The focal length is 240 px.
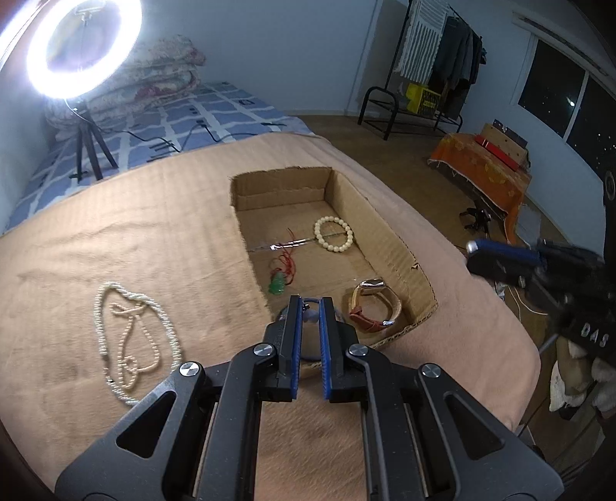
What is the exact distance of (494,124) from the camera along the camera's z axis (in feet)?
4.031

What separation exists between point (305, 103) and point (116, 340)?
198.8 cm

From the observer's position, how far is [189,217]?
32.4 cm

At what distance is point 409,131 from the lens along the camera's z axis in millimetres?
2014

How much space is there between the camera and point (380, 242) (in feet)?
0.983

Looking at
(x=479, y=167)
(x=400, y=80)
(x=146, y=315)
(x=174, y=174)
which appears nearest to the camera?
(x=146, y=315)

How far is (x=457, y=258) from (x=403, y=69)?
1.772 meters

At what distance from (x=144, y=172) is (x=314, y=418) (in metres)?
0.494

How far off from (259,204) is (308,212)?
7.5 centimetres

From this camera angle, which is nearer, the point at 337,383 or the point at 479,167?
the point at 337,383

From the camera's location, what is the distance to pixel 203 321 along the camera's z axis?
22.7 cm

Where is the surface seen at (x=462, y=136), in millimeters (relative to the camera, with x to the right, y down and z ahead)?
(1142, -794, 1356)

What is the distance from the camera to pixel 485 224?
100.6 cm

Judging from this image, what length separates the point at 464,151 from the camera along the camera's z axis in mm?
1235

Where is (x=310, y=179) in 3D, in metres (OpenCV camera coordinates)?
(0.003, -0.101, 0.363)

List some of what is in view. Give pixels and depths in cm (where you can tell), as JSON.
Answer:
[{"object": "cream bead bracelet", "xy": [333, 239]}, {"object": "long pearl necklace", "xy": [131, 332]}, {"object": "clothes rack", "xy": [435, 77], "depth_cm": 167.8}, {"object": "brown-strap watch", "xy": [375, 306], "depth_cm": 26.7}, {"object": "cardboard box", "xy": [385, 227], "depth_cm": 29.1}, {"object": "orange-covered bench", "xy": [485, 170], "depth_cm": 115.8}]

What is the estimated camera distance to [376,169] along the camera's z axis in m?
1.277
